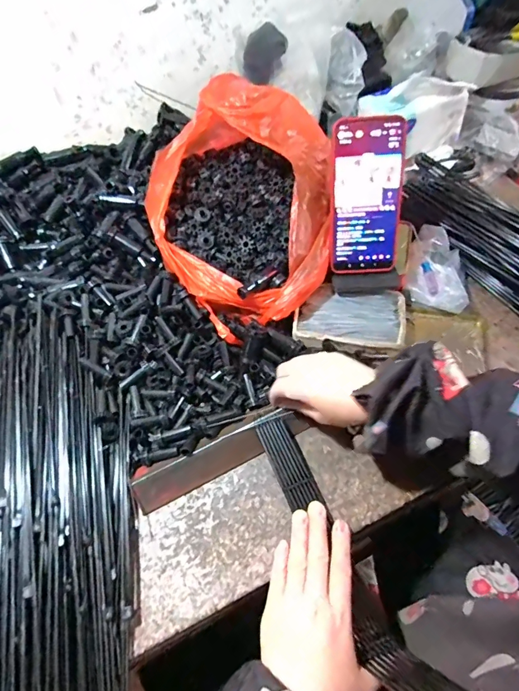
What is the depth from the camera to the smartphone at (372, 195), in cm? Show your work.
Edge pixels: (369, 116), (367, 272)
Physical size across the line of sight ≈ 17.5 cm
Apparent size = sqrt((369 - 367)^2 + (272 - 116)^2) = 156 px
Focal length ≈ 410 px
Depth = focal length * physical size / apparent size = 410 * 17.5 / 156 = 46.0 cm
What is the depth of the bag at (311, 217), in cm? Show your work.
Edge pixels: (234, 74), (234, 344)
Physical size across the line of sight ≈ 32.6 cm
Apparent size = 344 - 74 = 270 px
Depth = focal length * physical size / apparent size = 410 * 32.6 / 270 = 49.5 cm
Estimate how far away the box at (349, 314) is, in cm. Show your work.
Edge pixels: (294, 314), (406, 321)
Physical size across the line of sight ≈ 13.4 cm
Apparent size = sqrt((406 - 294)^2 + (321 - 314)^2) = 112 px
Depth = focal length * physical size / apparent size = 410 * 13.4 / 112 = 49.1 cm
